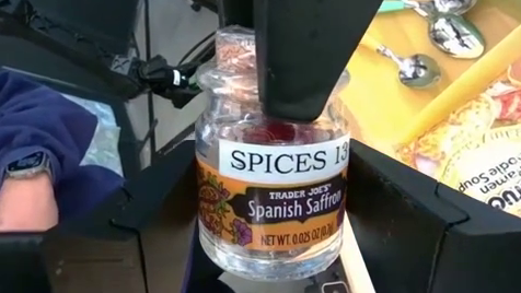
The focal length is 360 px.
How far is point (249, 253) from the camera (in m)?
0.083
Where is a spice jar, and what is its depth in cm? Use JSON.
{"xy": [270, 161], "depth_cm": 7.8}
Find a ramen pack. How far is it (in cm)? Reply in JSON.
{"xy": [507, 151], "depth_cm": 30.1}
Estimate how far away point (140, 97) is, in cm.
289.6
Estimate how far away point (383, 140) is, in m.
0.428
